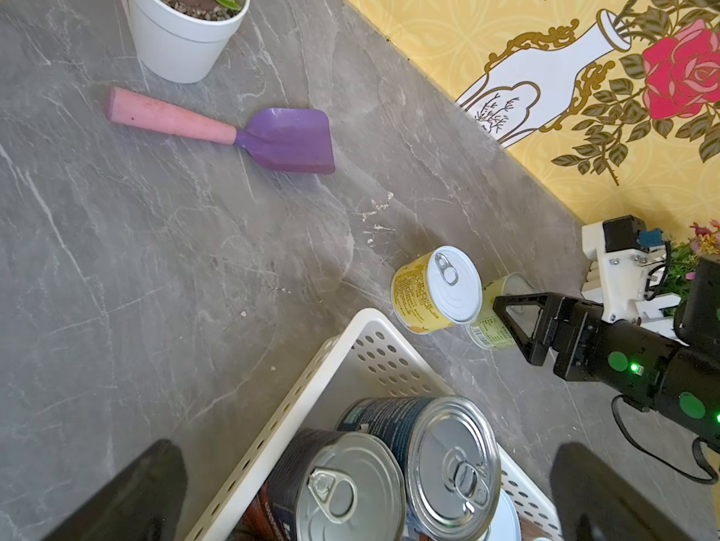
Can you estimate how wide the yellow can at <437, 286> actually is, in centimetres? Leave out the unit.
9.3
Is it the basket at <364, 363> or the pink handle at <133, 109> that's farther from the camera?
basket
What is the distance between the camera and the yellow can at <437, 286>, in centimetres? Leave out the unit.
38.0
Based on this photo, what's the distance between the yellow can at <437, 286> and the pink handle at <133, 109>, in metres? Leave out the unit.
0.298
